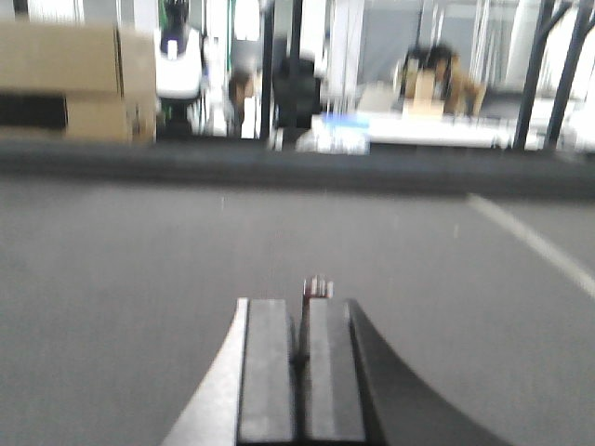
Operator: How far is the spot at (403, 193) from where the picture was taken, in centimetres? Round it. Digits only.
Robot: 95
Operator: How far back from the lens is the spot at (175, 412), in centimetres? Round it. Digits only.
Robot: 34
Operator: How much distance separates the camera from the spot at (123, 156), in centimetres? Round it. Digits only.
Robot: 88
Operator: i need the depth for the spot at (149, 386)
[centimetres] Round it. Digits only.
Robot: 36
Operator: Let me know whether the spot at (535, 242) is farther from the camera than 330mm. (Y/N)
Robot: Y.
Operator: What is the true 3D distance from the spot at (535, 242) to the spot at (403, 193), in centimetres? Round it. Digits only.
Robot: 30
